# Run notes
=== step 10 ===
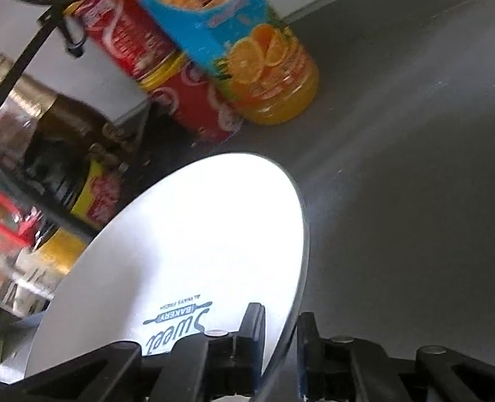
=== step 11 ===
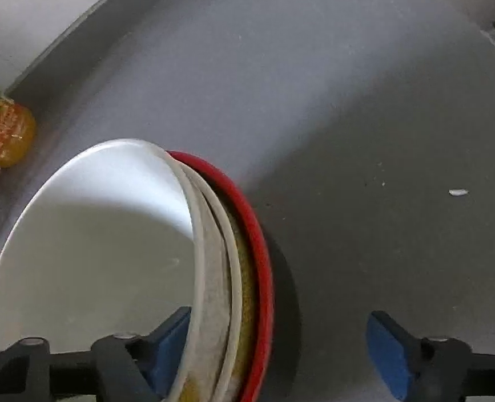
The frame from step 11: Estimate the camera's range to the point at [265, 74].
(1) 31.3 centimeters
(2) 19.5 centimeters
1

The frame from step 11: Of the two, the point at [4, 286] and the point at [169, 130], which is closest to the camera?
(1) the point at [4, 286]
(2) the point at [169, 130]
1

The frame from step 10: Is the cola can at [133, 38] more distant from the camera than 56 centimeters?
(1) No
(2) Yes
1

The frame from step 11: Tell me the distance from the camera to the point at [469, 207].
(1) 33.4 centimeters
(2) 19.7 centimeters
2

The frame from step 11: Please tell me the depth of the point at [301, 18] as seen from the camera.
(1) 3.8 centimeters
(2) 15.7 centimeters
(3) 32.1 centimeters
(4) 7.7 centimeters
3

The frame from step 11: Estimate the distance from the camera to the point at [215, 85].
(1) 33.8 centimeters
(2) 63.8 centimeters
1

